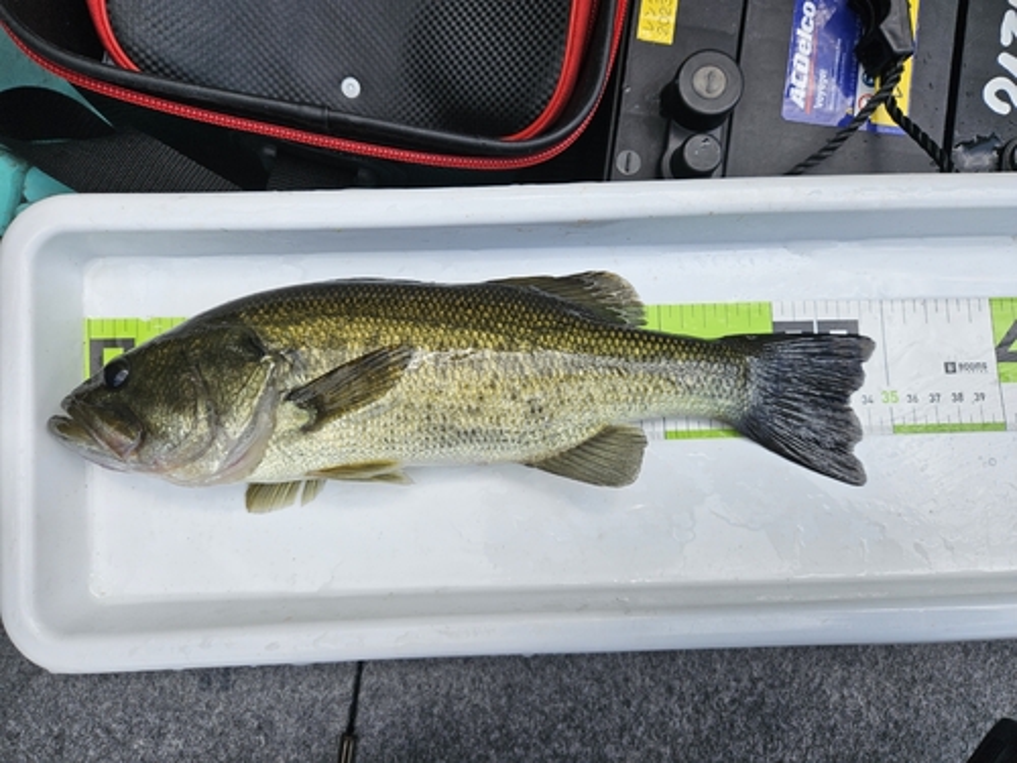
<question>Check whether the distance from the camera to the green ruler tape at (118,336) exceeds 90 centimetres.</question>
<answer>no</answer>
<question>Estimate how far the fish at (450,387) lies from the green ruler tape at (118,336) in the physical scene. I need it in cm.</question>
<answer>17.9 centimetres</answer>
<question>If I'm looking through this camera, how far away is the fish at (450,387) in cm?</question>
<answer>44.6 centimetres</answer>
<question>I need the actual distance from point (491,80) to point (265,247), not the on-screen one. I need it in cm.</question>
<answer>13.5 centimetres</answer>
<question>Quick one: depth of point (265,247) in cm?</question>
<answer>50.9 centimetres</answer>
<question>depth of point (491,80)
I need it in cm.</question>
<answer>47.8 centimetres</answer>
